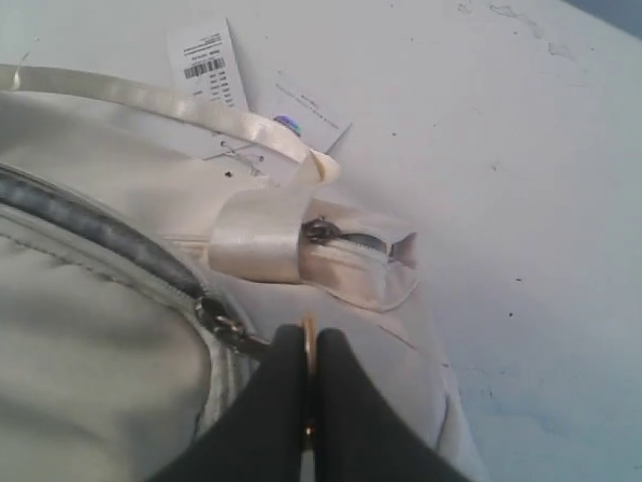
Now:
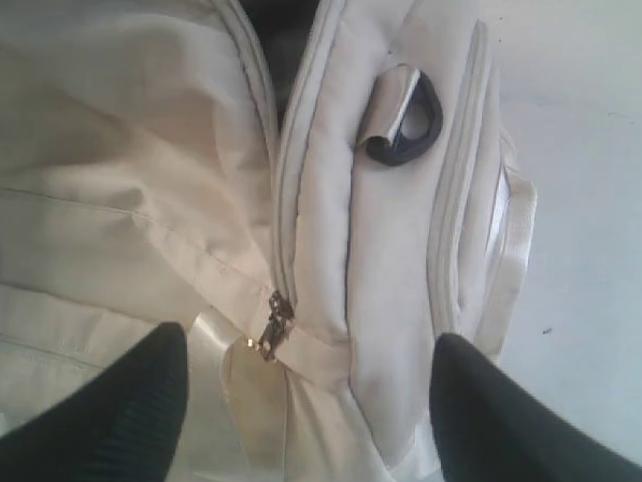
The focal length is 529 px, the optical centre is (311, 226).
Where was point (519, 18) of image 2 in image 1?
[540, 271]
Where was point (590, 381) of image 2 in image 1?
out of view
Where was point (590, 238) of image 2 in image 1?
out of view
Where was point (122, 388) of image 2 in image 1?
on the gripper
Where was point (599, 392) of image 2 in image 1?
out of view
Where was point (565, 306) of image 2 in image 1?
out of view
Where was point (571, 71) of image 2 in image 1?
[597, 373]
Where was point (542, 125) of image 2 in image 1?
[541, 450]
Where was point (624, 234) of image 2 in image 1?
out of view
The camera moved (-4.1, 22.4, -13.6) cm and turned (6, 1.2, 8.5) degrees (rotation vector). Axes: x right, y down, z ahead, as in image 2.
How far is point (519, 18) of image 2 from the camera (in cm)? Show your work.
Match in image 1: (540, 271)
Lens distortion: small
Without the rotation = (540, 271) rotated by (-6, -1.2, -8.5) degrees = (538, 293)
Parallax in y = 293 - 18 = 275 px
Pixels from centre = 293 - 226 = 67 px
Depth = (focal length · move down - pixels from centre · move ahead) / parallax = (529 · 22.4 - 67 · (-13.6)) / 275 = (11849.6 - (-911.2)) / 275 = 12760.8 / 275 = 46.4 cm
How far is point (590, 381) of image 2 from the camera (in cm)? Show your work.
Match in image 1: out of view, so can't triangulate
Depth ≈ 37.1 cm
